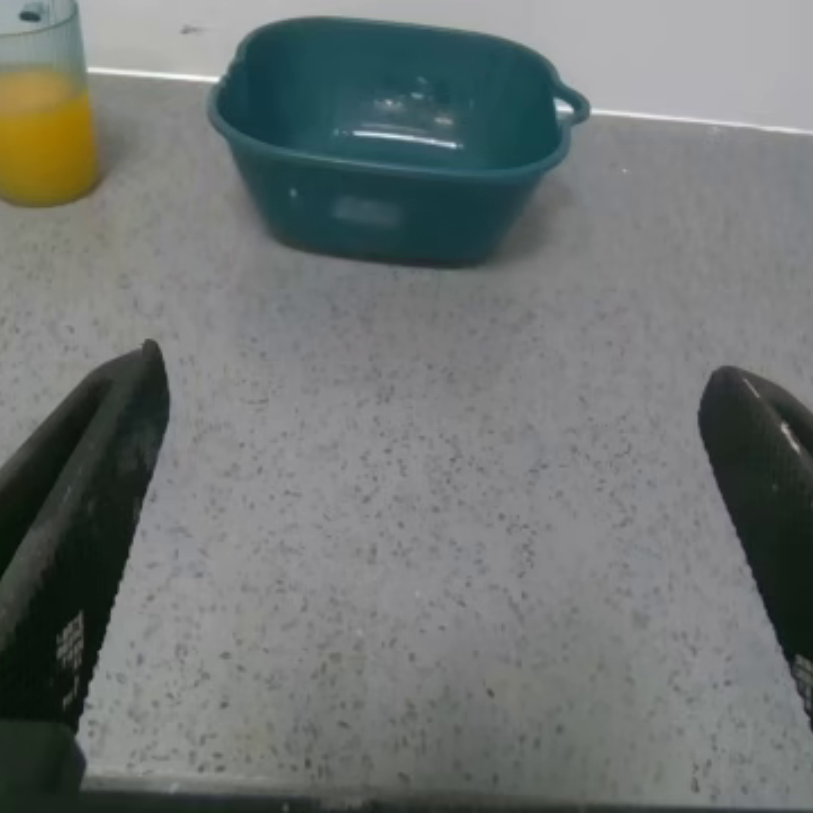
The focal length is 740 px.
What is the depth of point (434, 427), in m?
0.361
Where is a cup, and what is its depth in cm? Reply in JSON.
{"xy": [7, 41], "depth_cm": 40.5}
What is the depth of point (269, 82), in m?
0.504
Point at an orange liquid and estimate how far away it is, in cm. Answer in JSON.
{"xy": [23, 105], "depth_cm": 42.7}
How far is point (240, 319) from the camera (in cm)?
41.0
